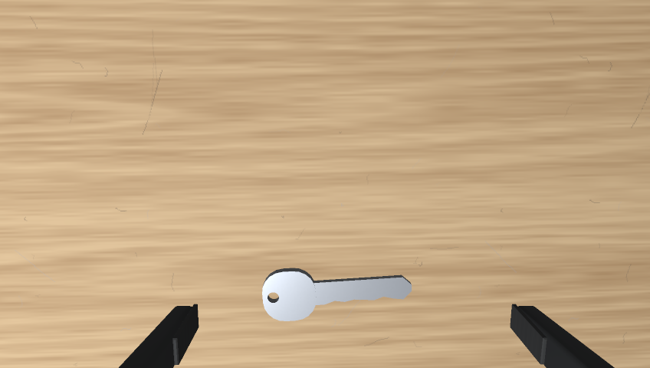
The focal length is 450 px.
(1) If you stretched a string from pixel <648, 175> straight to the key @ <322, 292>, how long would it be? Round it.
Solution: About 12 centimetres
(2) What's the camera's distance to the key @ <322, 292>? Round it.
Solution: About 16 centimetres
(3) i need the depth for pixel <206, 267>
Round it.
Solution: About 16 centimetres
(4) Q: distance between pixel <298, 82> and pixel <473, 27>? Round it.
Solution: About 6 centimetres
